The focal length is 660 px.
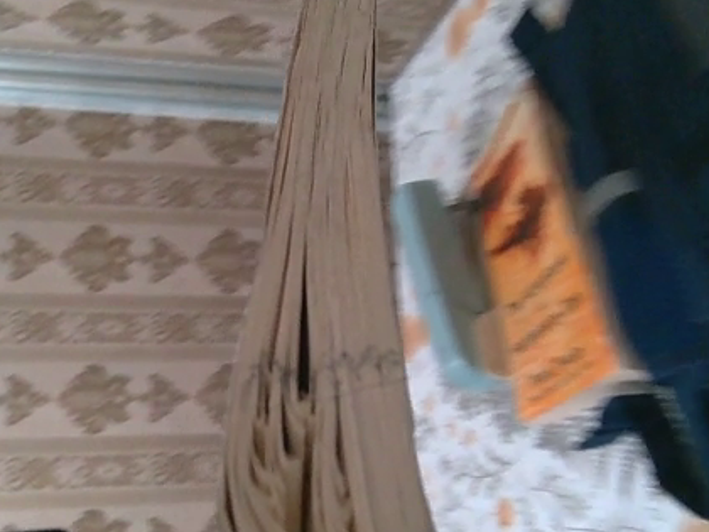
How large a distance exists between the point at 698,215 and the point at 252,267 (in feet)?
1.689

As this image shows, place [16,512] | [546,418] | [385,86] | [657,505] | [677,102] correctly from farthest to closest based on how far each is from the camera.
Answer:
[385,86], [16,512], [546,418], [657,505], [677,102]

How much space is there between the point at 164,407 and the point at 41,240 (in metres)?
0.207

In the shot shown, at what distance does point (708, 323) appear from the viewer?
0.227m

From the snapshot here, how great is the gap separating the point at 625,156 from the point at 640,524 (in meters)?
0.181

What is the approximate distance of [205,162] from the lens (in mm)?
701

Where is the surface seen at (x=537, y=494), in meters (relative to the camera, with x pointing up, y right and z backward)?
(-0.142, 0.114, -0.410)

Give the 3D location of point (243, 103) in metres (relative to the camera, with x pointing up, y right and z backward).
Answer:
(0.170, -0.117, -0.701)

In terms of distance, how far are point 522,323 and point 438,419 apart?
18.6 cm

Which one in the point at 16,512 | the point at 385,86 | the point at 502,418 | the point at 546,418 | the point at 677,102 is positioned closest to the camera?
the point at 677,102

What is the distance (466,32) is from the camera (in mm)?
529

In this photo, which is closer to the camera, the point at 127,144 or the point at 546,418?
the point at 546,418

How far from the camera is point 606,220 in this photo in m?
0.284

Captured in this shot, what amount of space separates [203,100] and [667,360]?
21.91 inches

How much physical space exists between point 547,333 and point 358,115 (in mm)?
320

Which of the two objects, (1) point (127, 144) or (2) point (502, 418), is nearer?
(2) point (502, 418)

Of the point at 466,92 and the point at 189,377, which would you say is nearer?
the point at 466,92

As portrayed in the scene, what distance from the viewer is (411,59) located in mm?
639

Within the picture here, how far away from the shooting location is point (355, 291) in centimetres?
6.1

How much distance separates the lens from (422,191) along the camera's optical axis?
46.5 centimetres

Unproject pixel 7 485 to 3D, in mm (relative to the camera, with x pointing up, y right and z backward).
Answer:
(-207, -328, -583)

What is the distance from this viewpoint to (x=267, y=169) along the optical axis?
0.720 meters

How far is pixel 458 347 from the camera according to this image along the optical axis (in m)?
0.414
